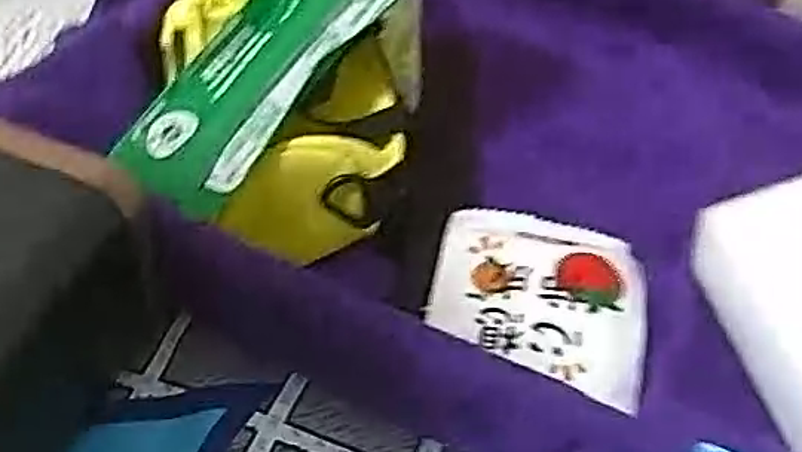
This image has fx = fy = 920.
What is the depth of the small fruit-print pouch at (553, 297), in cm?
28.2
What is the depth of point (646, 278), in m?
0.285
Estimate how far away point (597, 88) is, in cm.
34.5
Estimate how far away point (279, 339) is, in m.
0.259
